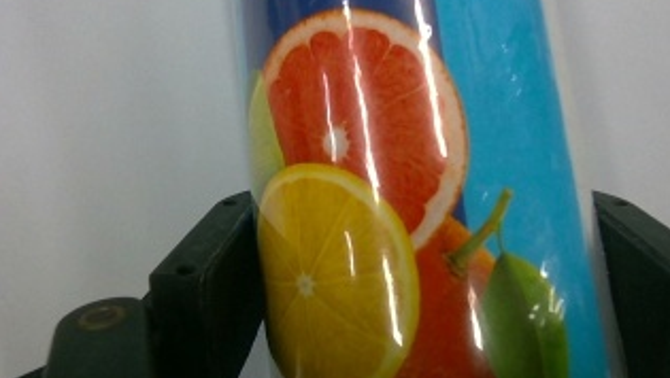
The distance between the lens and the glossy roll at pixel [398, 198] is 2.5 inches.
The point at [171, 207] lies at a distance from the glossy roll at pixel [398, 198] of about 2.7 inches.
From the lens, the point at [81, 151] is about 4.5 inches away.
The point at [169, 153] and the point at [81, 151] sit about 0.8 inches from each other.
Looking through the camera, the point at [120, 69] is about 4.7 inches away.
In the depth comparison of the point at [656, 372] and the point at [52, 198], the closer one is the point at [656, 372].
